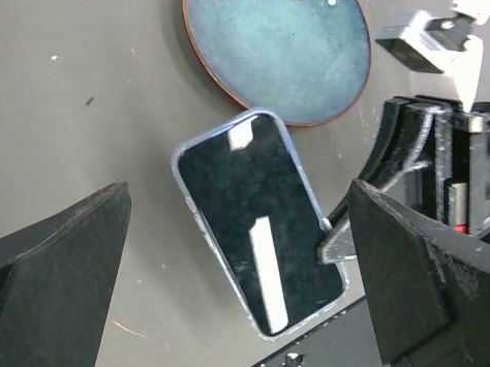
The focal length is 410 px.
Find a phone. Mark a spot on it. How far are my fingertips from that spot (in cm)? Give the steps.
Where the fingertips would meet: pixel (237, 192), depth ≈ 14.9 cm
Phone: pixel (240, 175), depth ≈ 25.4 cm
Forward = object depth - fingertip depth = 25.4 - 14.9 = 10.5 cm
Right of the fingertips ≈ 0.2 cm
Down from the fingertips ≈ 0.3 cm
Distance = √(forward² + right² + down²) = √(10.5² + 0.2² + 0.3²) = 10.5 cm
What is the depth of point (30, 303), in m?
0.081
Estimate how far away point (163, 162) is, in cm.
33.4
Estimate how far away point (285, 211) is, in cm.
26.3
